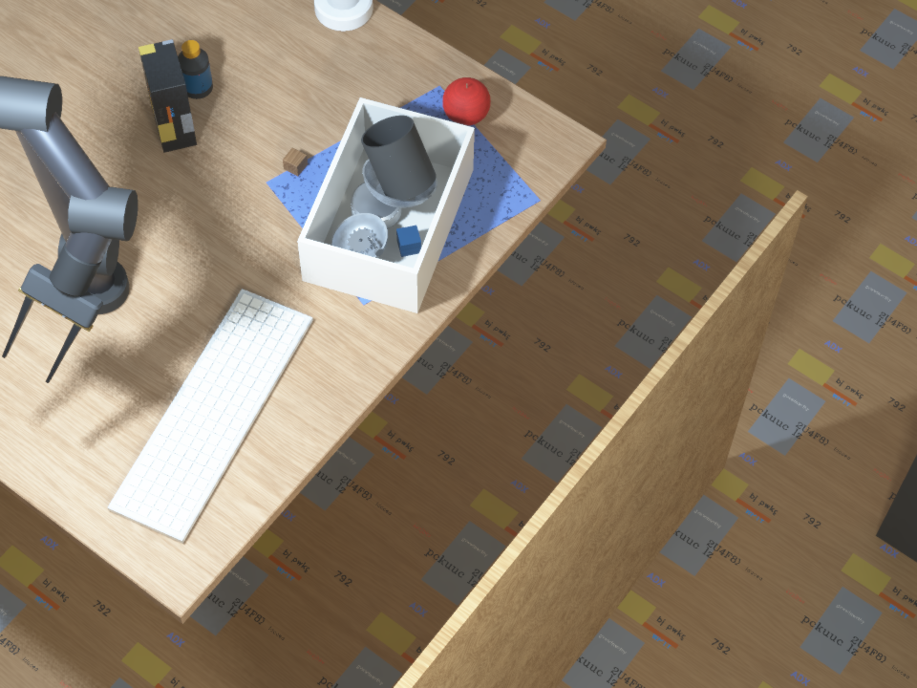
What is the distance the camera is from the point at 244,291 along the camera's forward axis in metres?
3.008

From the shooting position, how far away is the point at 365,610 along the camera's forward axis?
3646mm

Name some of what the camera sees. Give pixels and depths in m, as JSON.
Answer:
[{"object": "mug", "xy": [398, 157], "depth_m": 2.948}]

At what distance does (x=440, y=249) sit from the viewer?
305.3 centimetres

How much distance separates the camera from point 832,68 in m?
4.334

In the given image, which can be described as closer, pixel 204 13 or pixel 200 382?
pixel 200 382

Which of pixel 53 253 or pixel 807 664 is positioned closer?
pixel 53 253

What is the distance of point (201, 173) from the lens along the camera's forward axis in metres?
3.141

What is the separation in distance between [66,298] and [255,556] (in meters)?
1.212

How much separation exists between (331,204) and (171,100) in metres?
0.315

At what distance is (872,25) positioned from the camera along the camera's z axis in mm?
4400

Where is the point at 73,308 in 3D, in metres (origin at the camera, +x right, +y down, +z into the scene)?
(-0.545, -0.051, 2.606)

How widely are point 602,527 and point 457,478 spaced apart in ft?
2.541

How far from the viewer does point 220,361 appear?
9.642 ft

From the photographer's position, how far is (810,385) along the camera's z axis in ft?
12.825

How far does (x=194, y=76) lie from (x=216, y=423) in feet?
2.136

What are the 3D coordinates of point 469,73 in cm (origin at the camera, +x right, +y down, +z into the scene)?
(1.9, -47.8, 325.4)
